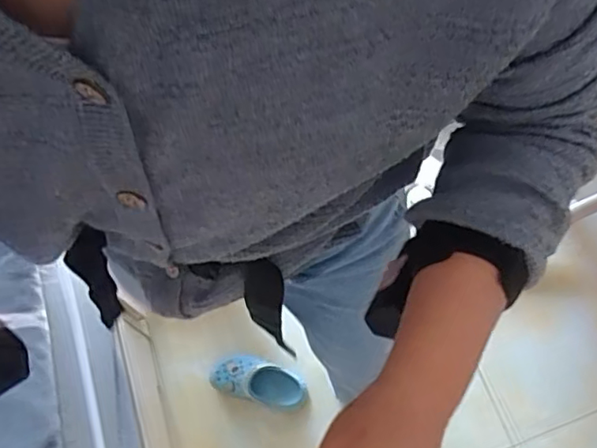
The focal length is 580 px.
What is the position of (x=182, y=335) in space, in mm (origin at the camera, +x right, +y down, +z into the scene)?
(-251, 246, 1318)

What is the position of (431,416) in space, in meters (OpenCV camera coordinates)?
(0.061, 0.087, 0.260)

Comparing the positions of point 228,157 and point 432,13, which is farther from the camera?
point 228,157

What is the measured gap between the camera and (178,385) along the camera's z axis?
1.285 metres

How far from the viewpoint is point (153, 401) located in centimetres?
124.2

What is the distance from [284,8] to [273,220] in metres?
0.127

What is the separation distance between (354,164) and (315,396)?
3.409 feet

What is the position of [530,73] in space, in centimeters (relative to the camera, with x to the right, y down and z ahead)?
(11.8, -7.7, 28.8)

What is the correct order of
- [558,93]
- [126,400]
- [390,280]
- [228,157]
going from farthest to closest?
[126,400] → [390,280] → [558,93] → [228,157]

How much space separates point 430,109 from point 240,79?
0.090 metres

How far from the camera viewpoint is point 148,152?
0.257m

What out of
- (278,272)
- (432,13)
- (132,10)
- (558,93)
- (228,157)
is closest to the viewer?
(132,10)

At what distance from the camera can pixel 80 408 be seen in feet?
2.731

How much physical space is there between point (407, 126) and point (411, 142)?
11 millimetres

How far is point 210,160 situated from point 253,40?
0.218 feet

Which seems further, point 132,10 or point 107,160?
point 107,160

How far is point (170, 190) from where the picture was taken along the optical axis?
0.283 m

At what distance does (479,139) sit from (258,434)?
3.691 feet

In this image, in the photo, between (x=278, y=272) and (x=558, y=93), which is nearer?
(x=558, y=93)

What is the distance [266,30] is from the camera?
216 millimetres

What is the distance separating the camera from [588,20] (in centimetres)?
27.5

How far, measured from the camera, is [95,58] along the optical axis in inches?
8.64

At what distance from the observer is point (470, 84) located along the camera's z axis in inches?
9.82
